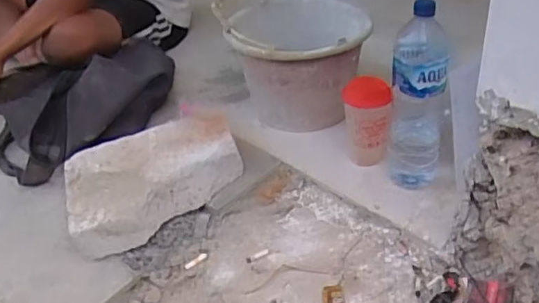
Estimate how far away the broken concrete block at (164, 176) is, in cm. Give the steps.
Opposite edges: (67, 218), (241, 156)
Real span ~ 31.4 cm
Span in pixels = sqrt((241 - 67)**2 + (218 - 156)**2) = 185 px
Focal length ~ 540 px
Distance = focal length * real span / span in pixels = 540 * 31.4 / 185 = 91.7 cm
